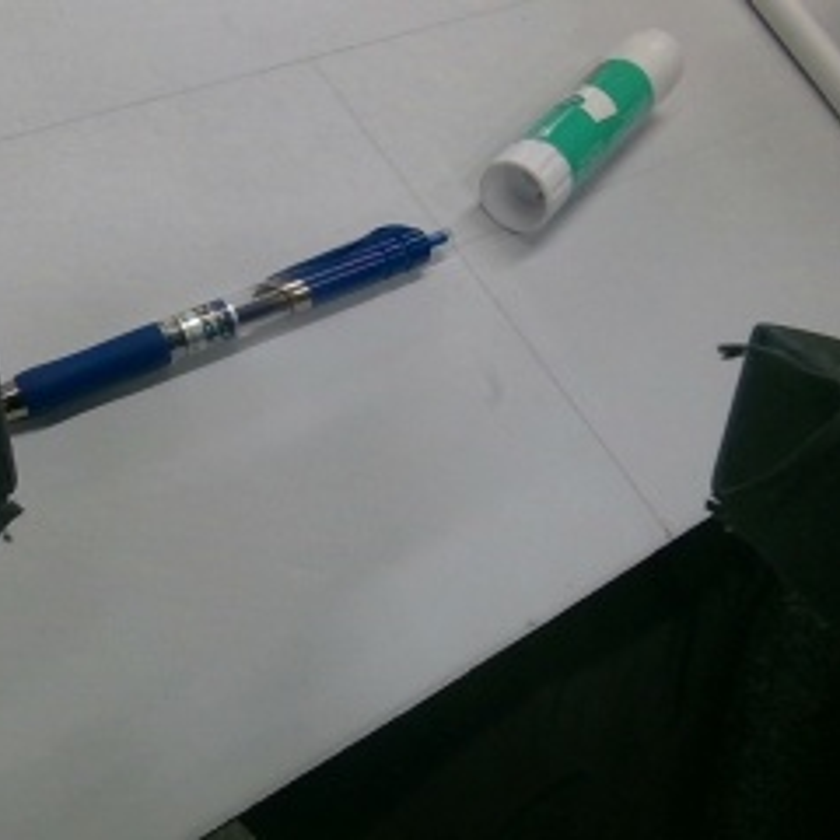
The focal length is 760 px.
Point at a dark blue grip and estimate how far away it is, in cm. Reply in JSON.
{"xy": [57, 383], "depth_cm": 18.8}
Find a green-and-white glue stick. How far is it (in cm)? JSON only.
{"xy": [572, 141], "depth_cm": 23.5}
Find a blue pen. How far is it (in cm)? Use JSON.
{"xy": [390, 253], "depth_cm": 22.4}
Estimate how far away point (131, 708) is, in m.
0.166
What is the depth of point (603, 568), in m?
0.199
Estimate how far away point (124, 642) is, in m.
0.172
